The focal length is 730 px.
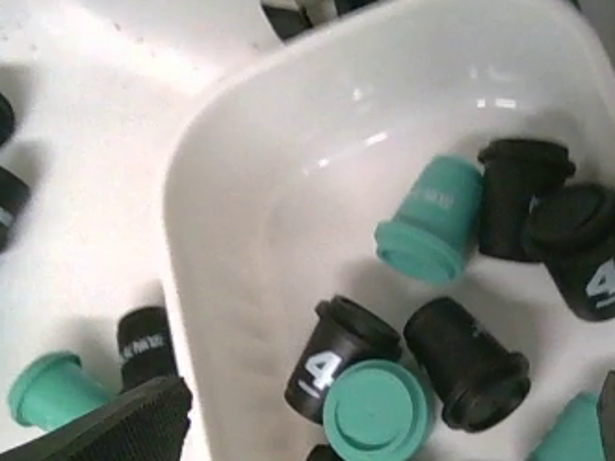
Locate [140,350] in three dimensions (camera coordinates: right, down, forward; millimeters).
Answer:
(-66, 48, 297)

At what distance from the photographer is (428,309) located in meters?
0.261

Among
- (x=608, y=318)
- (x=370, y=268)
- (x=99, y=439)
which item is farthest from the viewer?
(x=370, y=268)

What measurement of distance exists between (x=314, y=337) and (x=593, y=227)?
0.108m

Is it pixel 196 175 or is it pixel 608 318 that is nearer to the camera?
pixel 608 318

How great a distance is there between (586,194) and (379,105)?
0.324ft

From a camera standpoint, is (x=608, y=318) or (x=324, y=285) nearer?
(x=608, y=318)

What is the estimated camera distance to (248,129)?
0.965 feet

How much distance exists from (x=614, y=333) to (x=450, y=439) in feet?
0.238

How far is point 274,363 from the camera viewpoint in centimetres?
29.9

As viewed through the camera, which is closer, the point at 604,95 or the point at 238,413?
the point at 604,95

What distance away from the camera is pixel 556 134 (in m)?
0.278

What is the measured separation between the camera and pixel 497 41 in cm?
26.6

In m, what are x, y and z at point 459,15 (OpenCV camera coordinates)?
(0.054, -0.075, 0.260)

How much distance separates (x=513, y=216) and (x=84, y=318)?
202 millimetres

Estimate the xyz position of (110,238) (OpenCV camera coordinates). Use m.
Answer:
(-0.091, 0.005, 0.354)

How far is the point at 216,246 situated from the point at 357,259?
0.187 ft

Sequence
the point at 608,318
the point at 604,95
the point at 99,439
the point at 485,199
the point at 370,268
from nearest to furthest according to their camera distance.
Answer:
the point at 99,439 → the point at 604,95 → the point at 608,318 → the point at 485,199 → the point at 370,268

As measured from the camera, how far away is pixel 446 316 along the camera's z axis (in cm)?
25.6

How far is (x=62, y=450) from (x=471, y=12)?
0.208m

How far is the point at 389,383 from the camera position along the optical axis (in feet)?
0.787

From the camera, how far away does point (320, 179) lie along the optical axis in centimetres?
31.9

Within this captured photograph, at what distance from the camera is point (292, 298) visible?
30.8 cm
